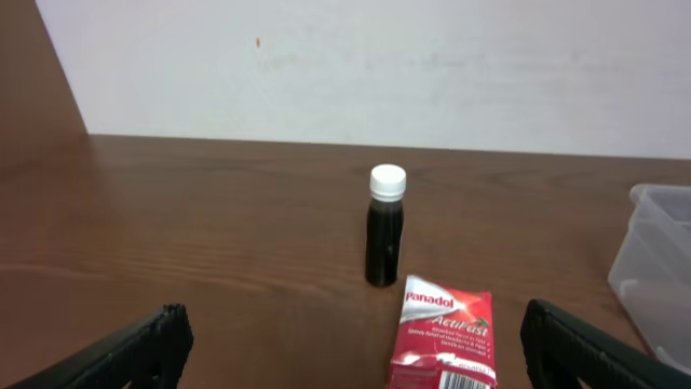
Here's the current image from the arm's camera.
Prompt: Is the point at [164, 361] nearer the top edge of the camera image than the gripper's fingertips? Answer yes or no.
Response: no

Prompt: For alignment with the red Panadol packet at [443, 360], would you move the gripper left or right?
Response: right

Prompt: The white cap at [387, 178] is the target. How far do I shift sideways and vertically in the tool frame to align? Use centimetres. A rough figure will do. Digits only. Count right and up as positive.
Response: [3, -4]

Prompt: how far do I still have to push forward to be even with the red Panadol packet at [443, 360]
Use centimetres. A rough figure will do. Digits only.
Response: 9

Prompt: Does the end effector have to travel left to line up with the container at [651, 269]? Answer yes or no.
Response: no

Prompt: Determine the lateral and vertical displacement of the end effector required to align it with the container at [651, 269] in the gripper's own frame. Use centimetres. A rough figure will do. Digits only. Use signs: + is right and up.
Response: [24, -10]

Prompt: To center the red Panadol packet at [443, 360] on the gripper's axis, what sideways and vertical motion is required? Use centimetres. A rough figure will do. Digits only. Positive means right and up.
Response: [6, -13]

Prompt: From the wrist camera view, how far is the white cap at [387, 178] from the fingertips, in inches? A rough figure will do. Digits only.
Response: 8

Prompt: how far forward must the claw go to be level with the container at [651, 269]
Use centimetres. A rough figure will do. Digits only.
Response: 15

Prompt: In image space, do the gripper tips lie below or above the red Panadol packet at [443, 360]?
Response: above

